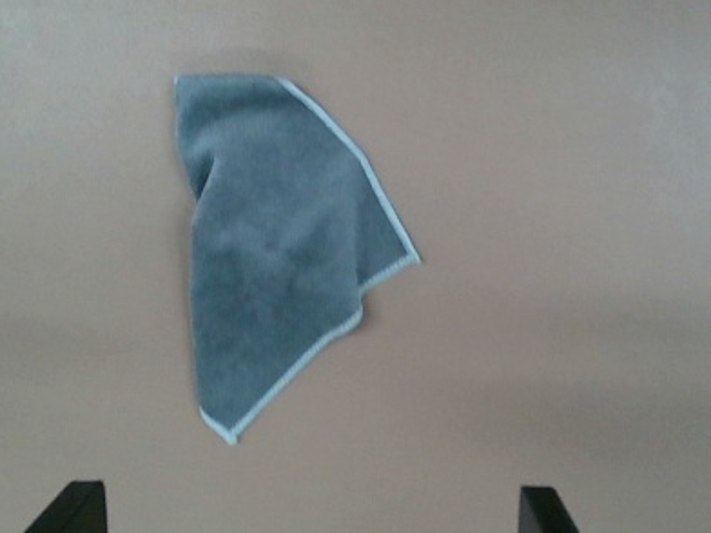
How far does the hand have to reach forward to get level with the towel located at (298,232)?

It's 38.0 centimeters.

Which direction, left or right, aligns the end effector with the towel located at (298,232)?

Left for the towel located at (298,232).

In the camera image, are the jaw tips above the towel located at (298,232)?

No.

